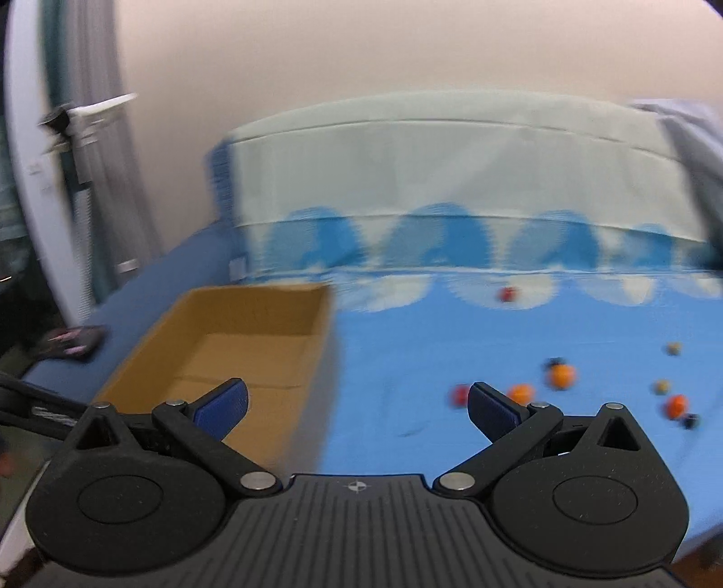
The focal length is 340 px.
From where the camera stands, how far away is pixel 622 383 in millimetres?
425

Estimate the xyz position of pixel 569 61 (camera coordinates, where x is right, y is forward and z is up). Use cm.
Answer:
(57.2, 60.6, 65.6)

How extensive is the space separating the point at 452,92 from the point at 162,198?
3.257ft

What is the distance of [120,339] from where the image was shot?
0.435 m

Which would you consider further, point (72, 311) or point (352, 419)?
point (72, 311)

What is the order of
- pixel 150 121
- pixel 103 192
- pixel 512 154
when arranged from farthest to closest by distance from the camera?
1. pixel 150 121
2. pixel 103 192
3. pixel 512 154

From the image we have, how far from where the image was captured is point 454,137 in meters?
0.669

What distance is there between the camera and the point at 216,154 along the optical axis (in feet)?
2.469

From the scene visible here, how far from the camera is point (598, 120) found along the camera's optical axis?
0.582 metres

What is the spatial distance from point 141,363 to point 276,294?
256 mm

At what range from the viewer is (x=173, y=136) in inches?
35.25

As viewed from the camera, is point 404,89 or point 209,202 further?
point 209,202

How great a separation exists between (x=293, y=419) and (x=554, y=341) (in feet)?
1.577

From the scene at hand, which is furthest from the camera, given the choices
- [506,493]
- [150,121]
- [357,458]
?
[150,121]

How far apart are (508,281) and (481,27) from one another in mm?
672

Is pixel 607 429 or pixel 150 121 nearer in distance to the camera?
pixel 607 429

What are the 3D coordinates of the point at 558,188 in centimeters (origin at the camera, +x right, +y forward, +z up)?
(47.0, 66.3, 26.8)

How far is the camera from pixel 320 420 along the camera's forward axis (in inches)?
16.43

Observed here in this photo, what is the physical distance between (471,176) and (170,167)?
0.950 metres

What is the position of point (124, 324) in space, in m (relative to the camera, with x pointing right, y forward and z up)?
(-0.385, 0.459, -0.036)

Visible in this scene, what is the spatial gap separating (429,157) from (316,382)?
0.553 m

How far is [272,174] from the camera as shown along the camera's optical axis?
756mm

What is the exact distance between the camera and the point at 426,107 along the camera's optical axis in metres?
0.657
